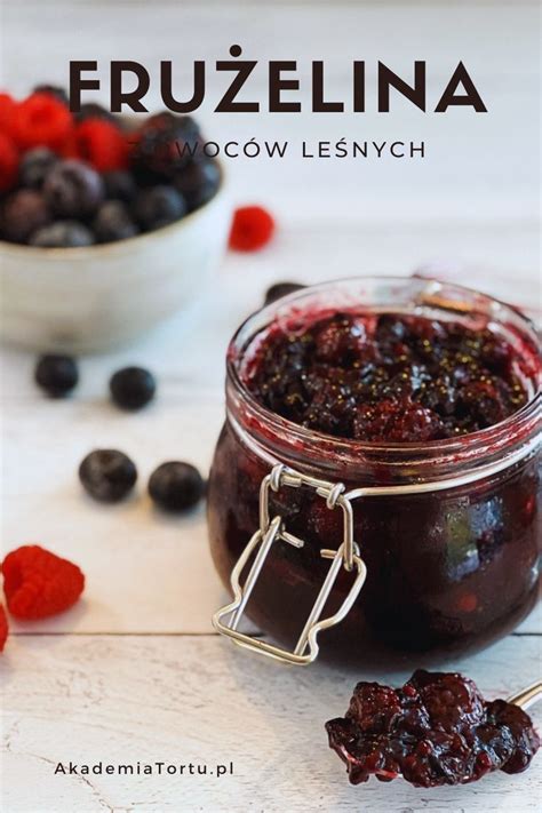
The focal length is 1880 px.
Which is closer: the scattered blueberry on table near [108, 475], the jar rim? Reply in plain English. The jar rim.
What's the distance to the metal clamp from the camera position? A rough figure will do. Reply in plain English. 18 inches from the camera.
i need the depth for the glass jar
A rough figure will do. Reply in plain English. That's 18 inches.
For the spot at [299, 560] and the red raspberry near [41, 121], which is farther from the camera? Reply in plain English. The red raspberry near [41, 121], I'd say.
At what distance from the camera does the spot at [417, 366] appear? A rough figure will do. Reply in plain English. Roughly 19 inches.
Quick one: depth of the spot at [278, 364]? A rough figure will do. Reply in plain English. That's 19 inches.
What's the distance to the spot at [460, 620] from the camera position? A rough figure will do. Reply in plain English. I'd say 19 inches.
